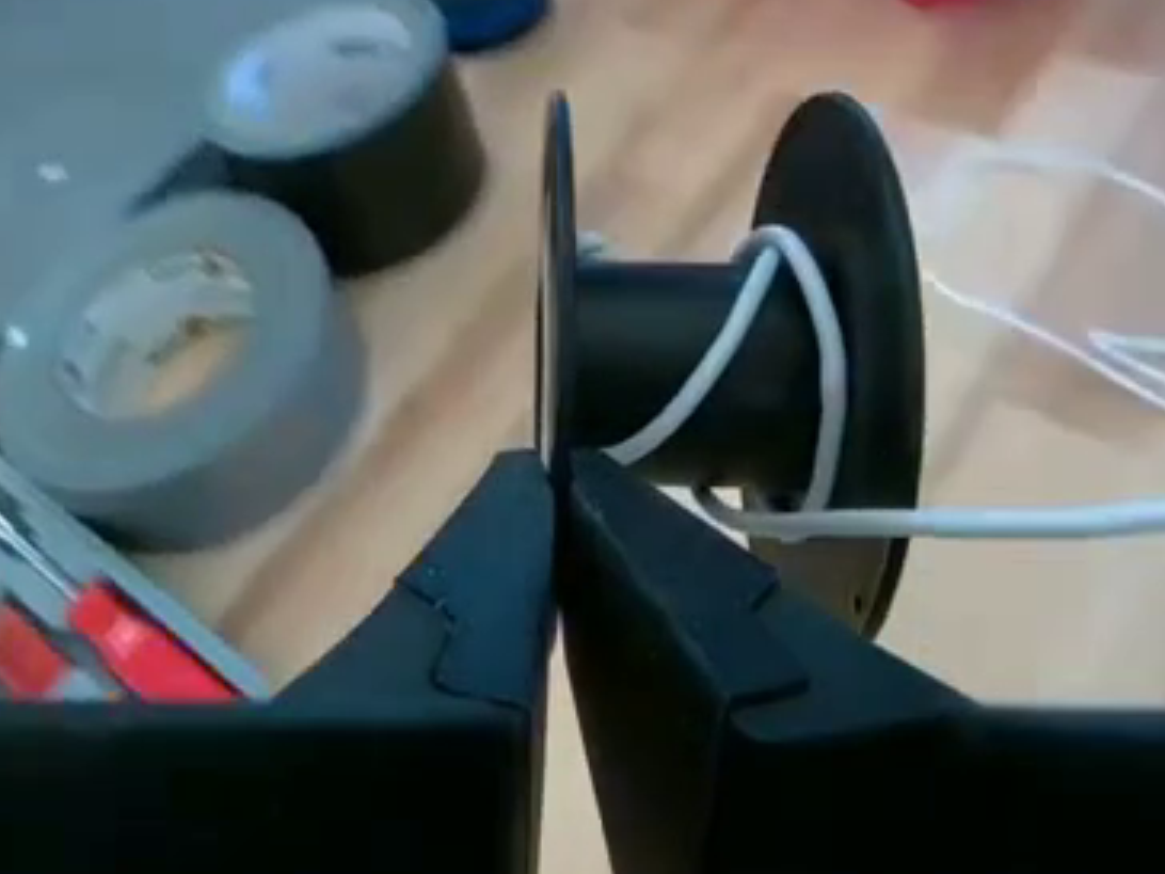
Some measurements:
1. Given the grey tape roll at <171, 469>, is the small black two-disc spool at <632, 315> down or up from it in the picture?
1: up
2: down
1
2. Is the width of the grey tape roll at <171, 469> smaller than 6 cm?
1: No
2: Yes
1
3. Horizontally in the photo, is the path from the grey tape roll at <171, 469> to the small black two-disc spool at <632, 315> to the right or to the left?
1: left
2: right
2
4. If the robot picked up the grey tape roll at <171, 469> and carried it to the small black two-disc spool at <632, 315>, would that object end up farther from the camera or closer to it than where it started?
1: closer
2: farther
1
